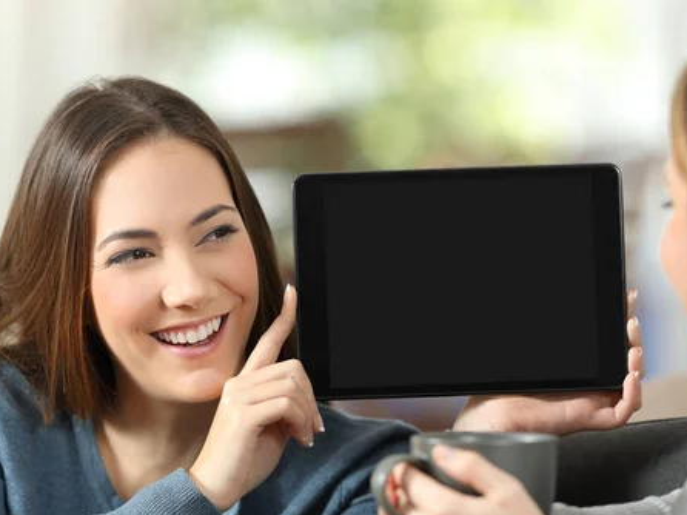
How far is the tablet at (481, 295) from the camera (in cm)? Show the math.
Opposite edges: (296, 281), (626, 281)
Real size: about 24.1 cm
Size in pixels = 626 - 296 = 330 px
Focal length: about 3000 px
Depth = focal length * real size / size in pixels = 3000 * 24.1 / 330 = 219.1 cm
